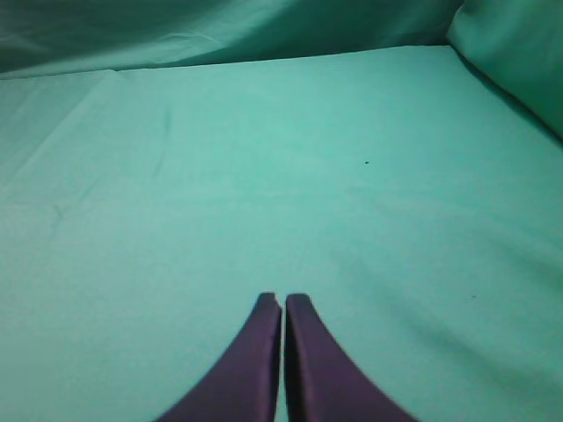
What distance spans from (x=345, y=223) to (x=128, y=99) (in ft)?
1.30

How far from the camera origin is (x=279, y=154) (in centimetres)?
43.9

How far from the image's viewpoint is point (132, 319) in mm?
286

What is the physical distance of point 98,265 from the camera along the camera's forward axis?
331mm

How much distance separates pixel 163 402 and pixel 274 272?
10.9 centimetres

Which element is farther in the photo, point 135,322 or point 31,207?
point 31,207

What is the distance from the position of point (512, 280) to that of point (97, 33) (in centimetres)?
69.4

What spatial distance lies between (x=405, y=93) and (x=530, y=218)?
24.6 centimetres

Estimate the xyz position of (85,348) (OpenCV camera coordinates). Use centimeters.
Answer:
(-12.3, 9.6, 27.1)

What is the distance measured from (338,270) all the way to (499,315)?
4.03 inches

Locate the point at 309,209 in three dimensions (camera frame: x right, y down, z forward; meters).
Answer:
(0.022, 0.012, 0.362)

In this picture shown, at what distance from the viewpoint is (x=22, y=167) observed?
0.47 m

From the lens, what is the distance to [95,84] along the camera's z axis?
658mm

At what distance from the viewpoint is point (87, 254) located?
0.34m

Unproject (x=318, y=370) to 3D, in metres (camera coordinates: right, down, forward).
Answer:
(0.006, 0.032, 0.078)

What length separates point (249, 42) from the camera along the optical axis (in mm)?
681

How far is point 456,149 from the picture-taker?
1.361 feet

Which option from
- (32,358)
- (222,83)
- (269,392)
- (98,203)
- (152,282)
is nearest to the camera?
(269,392)

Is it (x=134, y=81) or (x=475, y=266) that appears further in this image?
(x=134, y=81)

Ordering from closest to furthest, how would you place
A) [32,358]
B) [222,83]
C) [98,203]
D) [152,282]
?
[32,358] < [152,282] < [98,203] < [222,83]

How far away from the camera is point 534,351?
24.2 cm

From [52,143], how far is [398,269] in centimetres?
42.4

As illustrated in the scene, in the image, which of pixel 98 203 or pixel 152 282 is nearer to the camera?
pixel 152 282
